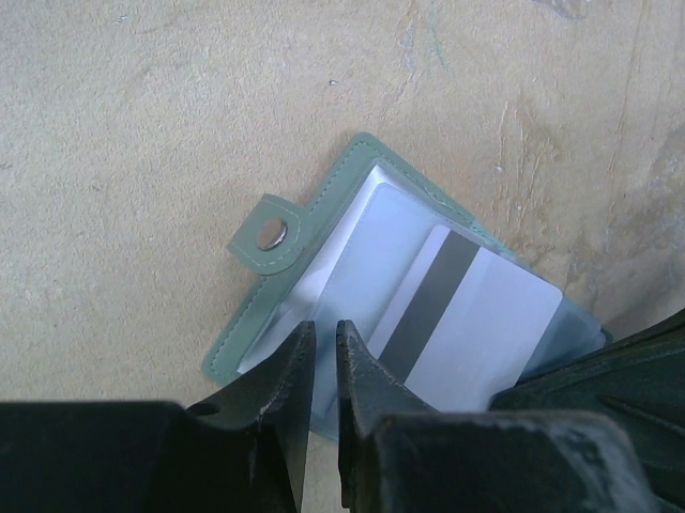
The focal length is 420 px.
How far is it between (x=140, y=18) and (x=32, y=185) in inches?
2.49

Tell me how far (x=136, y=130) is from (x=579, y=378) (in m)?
0.168

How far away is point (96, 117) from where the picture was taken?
0.131 metres

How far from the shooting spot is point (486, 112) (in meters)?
0.177

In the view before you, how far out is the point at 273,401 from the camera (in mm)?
78

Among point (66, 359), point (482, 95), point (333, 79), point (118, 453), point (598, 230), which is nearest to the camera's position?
point (118, 453)

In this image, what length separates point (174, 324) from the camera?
5.57 inches

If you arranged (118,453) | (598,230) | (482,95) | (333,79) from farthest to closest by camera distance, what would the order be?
(598,230), (482,95), (333,79), (118,453)

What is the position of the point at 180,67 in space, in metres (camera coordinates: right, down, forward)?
(-0.056, -0.064, 0.138)

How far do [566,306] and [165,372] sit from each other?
0.159 meters

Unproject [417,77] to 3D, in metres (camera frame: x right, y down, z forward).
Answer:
(0.028, -0.073, 0.166)

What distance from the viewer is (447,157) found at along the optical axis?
0.172 meters

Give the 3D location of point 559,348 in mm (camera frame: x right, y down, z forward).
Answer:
(85, 36, 167)

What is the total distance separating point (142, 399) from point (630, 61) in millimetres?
260

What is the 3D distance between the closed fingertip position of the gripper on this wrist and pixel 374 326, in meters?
0.019

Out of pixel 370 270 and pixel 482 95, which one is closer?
pixel 370 270

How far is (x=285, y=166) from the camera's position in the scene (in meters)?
0.151

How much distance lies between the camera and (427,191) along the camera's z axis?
0.165 meters

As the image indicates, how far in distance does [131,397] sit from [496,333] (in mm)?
131

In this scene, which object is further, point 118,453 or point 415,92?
point 415,92

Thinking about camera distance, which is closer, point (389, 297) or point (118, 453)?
point (118, 453)

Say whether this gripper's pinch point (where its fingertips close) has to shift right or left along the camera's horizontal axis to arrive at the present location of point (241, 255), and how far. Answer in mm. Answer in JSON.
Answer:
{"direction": "left", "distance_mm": 28}

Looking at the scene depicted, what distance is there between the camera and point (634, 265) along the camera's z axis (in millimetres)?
209

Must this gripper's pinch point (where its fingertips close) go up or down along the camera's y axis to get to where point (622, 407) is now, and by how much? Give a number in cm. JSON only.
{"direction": "down", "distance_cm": 2.3}

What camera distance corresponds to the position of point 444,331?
15.5 cm

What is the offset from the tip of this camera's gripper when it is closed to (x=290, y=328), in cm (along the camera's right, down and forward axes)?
(-1.2, 0.0, 0.0)

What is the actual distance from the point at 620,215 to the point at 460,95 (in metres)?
0.104
